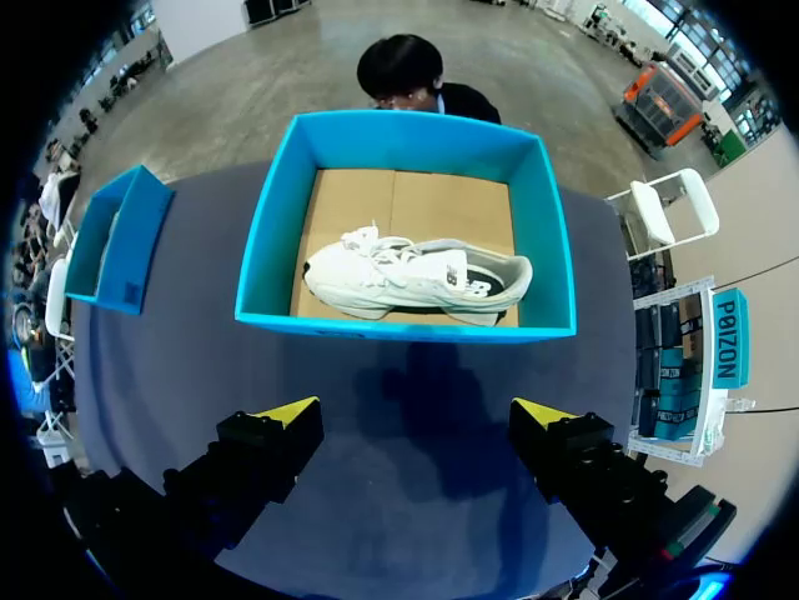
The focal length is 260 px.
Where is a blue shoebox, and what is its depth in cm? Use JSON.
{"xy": [397, 140], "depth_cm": 34.7}
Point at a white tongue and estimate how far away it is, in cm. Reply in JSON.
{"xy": [445, 265], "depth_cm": 29.2}
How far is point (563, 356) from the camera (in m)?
0.398
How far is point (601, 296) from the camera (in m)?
0.428
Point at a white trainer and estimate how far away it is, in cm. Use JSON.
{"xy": [367, 274], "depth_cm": 29.9}
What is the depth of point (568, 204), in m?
0.458
